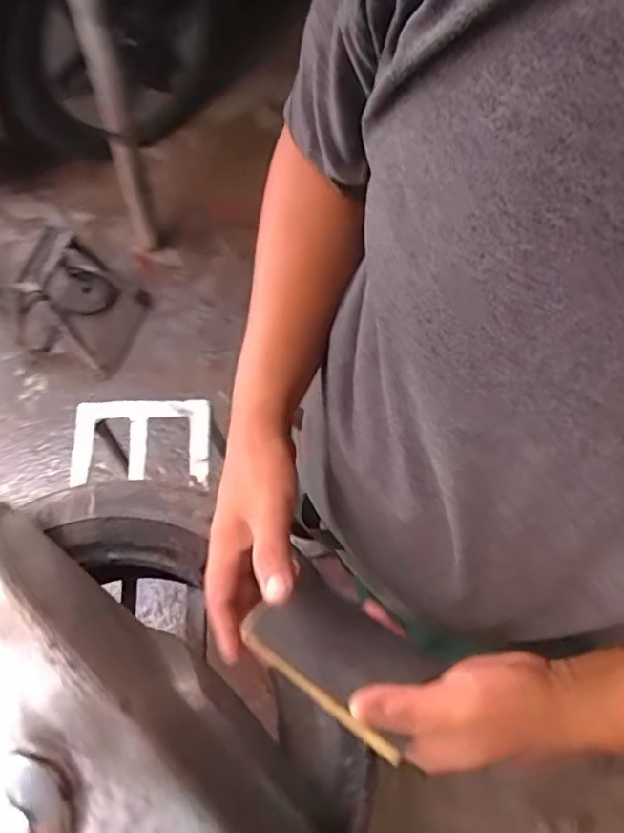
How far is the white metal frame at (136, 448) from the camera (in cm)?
89.5
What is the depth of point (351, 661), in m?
0.36
